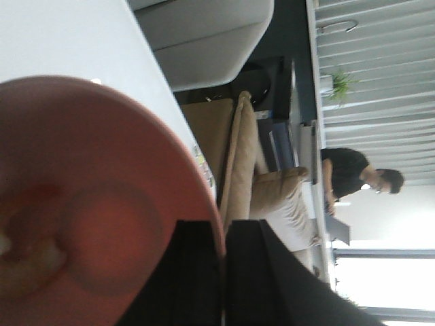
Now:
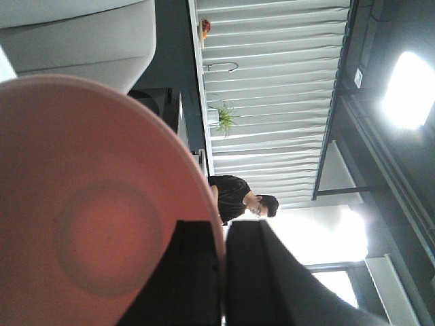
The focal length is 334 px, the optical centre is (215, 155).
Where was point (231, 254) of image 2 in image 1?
on the gripper
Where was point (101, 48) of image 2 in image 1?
[219, 18]
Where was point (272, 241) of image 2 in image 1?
on the gripper
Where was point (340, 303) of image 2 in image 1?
on the gripper
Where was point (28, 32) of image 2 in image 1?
[153, 10]
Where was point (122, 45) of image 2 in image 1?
[239, 13]
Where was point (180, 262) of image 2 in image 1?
on the gripper
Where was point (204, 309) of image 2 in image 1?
on the gripper
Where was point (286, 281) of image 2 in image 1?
on the gripper
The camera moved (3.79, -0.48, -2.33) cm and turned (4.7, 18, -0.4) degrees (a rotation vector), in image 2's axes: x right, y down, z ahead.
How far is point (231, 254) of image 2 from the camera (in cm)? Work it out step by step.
Same point in image 1: it moves with the camera, so can't triangulate
Estimated depth ≈ 9.4 cm
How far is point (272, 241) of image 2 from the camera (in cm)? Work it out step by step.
Same point in image 1: it moves with the camera, so can't triangulate
Estimated depth ≈ 9.5 cm
